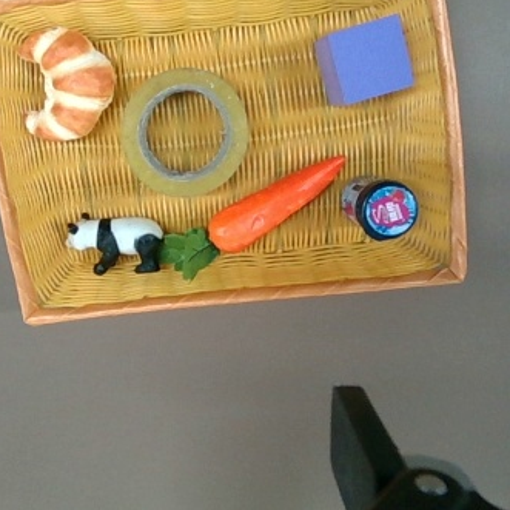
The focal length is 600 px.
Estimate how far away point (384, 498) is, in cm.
10.4
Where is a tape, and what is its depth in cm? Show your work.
Location: (134, 137)
Edge pixels: (184, 68), (184, 197)
Span in pixels = 197 - 68 = 129 px
True span ≈ 11.2 cm
Depth = focal length · true span / span in pixels = 600 · 11.2 / 129 = 52.1 cm
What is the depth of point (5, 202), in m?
0.52
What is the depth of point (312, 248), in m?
0.57
